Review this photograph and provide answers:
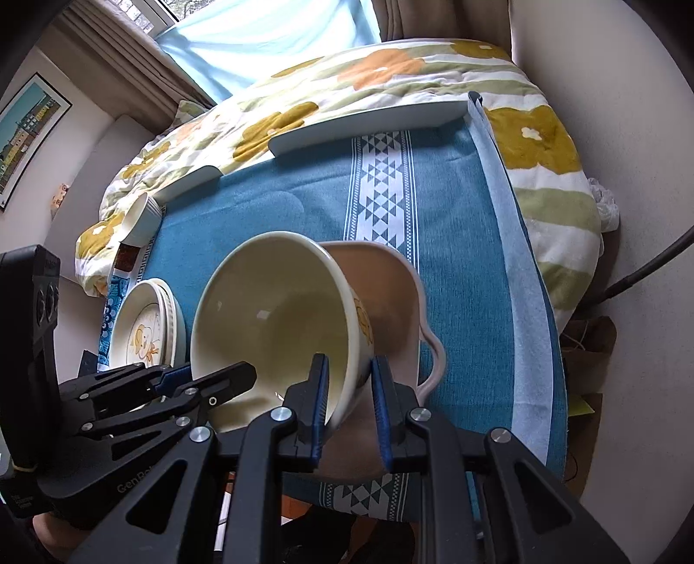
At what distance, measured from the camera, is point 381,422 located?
0.080 metres

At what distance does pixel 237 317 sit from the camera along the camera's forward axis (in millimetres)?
157

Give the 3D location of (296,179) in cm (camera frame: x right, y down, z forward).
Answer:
(-6.1, -14.2, 29.9)

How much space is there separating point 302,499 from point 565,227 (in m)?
0.514

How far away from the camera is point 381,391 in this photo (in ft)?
0.301

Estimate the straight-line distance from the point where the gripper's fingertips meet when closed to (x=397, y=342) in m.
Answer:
0.034

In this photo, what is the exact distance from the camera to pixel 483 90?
0.473m

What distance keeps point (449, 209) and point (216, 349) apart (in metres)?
0.217

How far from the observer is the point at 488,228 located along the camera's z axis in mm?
199

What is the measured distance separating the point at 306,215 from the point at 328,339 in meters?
0.164

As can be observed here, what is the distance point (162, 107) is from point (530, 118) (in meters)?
1.871

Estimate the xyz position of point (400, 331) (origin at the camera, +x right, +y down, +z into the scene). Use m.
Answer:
(0.030, 0.020, 0.148)

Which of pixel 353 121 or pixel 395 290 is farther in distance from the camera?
pixel 353 121

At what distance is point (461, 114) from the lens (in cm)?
22.8

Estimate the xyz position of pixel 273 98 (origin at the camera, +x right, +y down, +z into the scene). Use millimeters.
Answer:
(-277, -742, 770)

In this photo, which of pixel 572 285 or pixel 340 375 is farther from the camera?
pixel 572 285

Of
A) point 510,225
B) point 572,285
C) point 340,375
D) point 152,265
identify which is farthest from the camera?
point 152,265

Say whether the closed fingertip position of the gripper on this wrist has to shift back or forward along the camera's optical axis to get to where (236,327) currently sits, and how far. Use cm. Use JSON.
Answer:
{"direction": "forward", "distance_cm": 2.9}

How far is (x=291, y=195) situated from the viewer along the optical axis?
11.51 inches

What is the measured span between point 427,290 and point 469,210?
8.5 cm

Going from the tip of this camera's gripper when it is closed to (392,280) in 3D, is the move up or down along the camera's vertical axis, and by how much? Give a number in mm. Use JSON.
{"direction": "up", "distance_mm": 46}

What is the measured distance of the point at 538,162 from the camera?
36.1 centimetres

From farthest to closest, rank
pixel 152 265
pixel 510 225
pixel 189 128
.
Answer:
pixel 189 128 > pixel 152 265 > pixel 510 225

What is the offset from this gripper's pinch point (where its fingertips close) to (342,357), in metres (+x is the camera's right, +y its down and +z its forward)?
(-0.004, -0.002, 0.020)

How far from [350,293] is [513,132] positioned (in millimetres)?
581

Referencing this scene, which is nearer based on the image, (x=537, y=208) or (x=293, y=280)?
(x=293, y=280)

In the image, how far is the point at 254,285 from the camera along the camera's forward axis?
153mm
